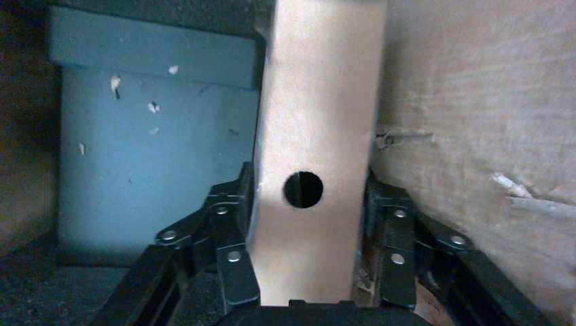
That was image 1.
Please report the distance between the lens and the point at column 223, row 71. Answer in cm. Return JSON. {"value_cm": 22.7}
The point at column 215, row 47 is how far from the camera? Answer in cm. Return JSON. {"value_cm": 22.2}
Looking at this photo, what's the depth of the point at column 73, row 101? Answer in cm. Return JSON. {"value_cm": 22.3}
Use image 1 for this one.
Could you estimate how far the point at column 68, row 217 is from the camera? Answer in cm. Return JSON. {"value_cm": 23.9}
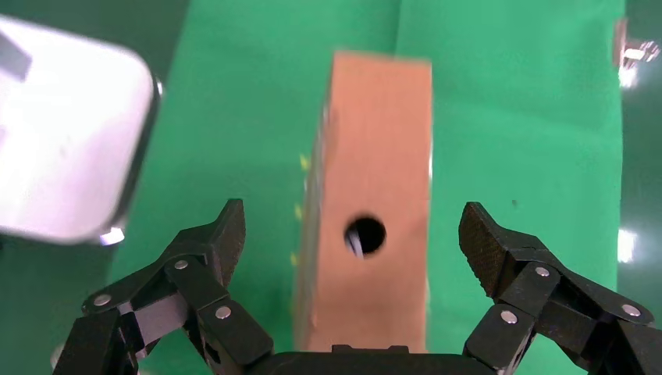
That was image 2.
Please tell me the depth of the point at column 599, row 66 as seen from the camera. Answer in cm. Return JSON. {"value_cm": 46.0}
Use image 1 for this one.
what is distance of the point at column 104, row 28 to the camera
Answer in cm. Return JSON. {"value_cm": 20.8}
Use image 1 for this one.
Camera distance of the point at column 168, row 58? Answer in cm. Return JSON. {"value_cm": 22.0}
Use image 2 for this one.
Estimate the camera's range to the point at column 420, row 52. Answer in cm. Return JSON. {"value_cm": 45.0}
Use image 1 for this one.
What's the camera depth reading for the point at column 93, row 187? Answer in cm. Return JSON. {"value_cm": 23.7}
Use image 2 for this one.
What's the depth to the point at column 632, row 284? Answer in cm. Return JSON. {"value_cm": 41.1}
